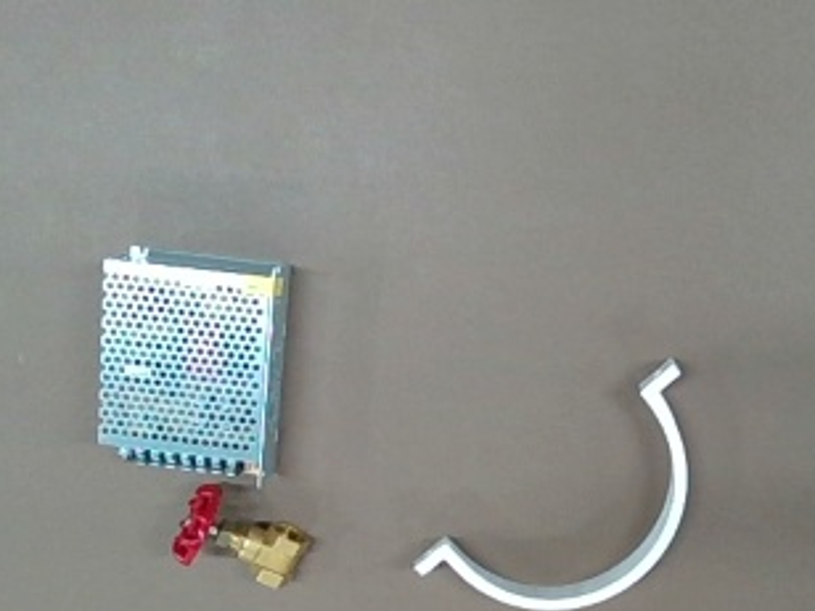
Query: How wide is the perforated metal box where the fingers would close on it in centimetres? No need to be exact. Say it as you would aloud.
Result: Ten centimetres
